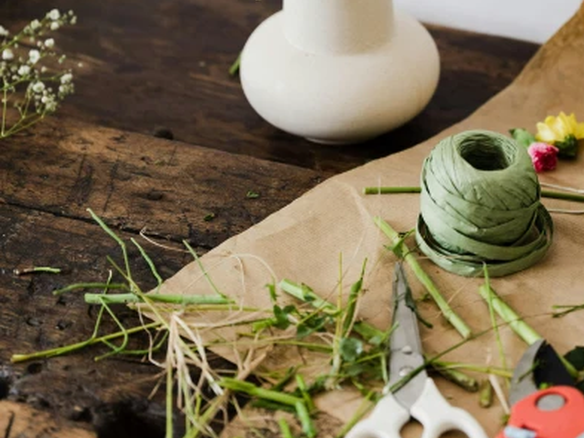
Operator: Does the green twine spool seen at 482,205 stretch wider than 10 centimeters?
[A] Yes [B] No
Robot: B
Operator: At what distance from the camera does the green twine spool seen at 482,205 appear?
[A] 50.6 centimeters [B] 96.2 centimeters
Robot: B
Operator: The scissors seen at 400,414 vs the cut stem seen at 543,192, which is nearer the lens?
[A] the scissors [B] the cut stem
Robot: A
